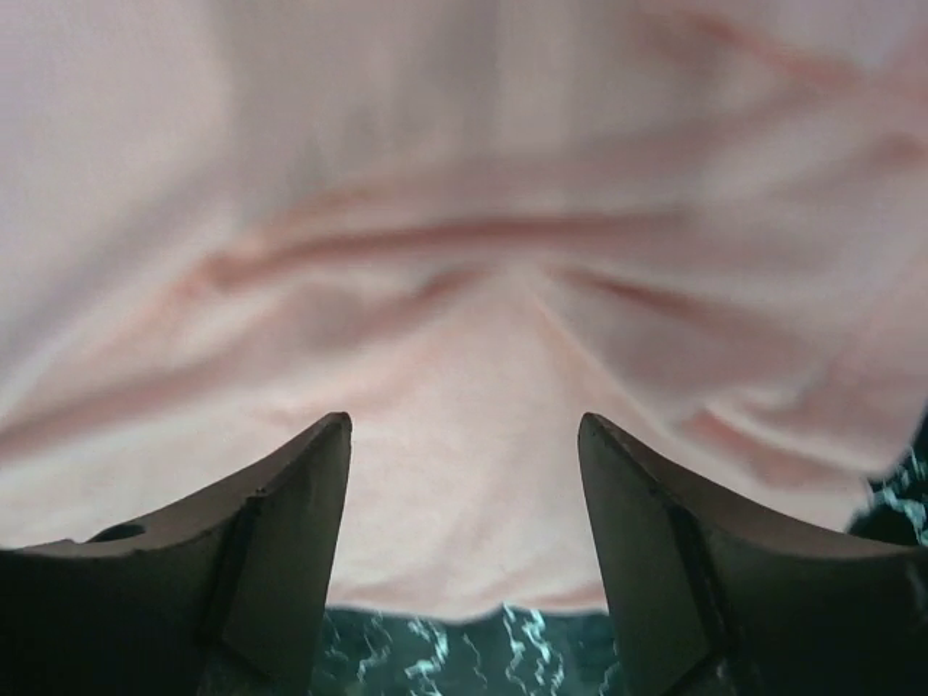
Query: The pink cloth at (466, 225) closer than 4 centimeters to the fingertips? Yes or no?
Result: no
